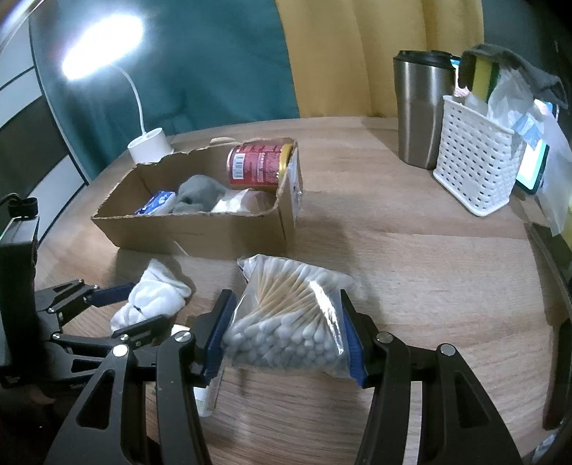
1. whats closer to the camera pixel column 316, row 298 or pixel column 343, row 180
pixel column 316, row 298
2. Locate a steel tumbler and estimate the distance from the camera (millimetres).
column 418, row 109, 217 millimeters
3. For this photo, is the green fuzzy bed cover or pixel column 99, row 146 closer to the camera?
This photo doesn't show any green fuzzy bed cover.
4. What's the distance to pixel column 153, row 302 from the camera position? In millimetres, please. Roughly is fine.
165 millimeters
